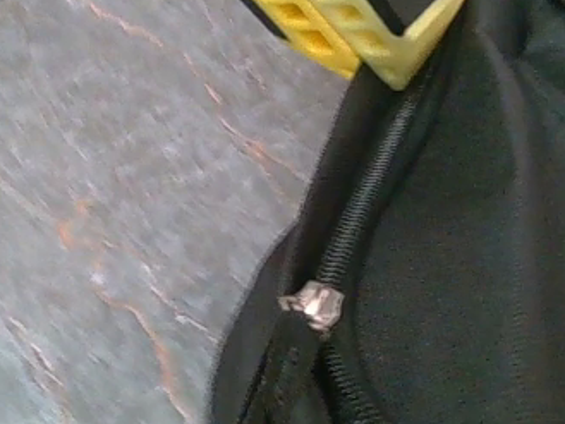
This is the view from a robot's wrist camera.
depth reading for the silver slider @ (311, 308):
13.9 cm
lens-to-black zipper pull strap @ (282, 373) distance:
13.0 cm
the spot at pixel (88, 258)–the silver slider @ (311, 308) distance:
17.5 cm
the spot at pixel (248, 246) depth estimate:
30.3 cm
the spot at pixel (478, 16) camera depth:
21.8 cm
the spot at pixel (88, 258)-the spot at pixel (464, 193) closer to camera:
the spot at pixel (464, 193)
